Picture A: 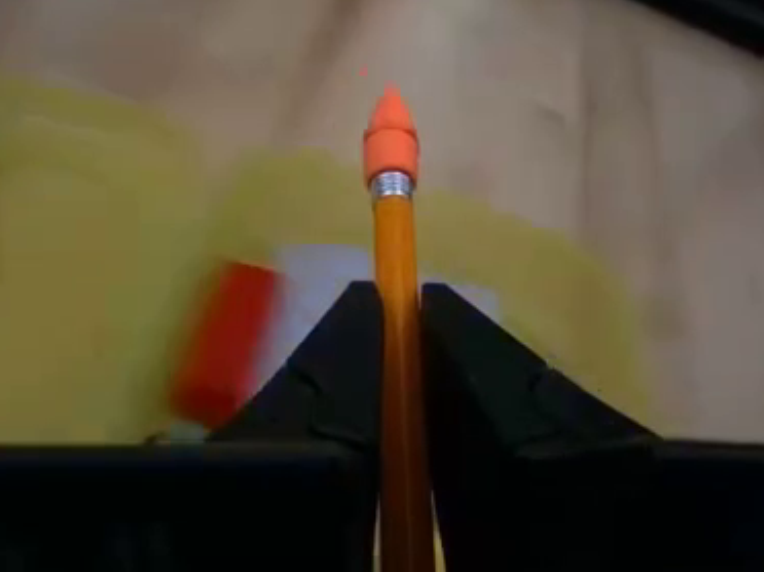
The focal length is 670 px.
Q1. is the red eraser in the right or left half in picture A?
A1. left

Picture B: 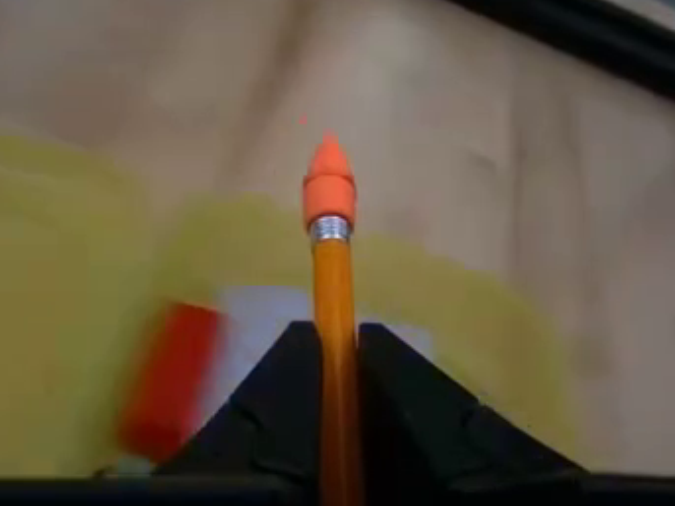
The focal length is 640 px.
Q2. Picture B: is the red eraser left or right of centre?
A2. left

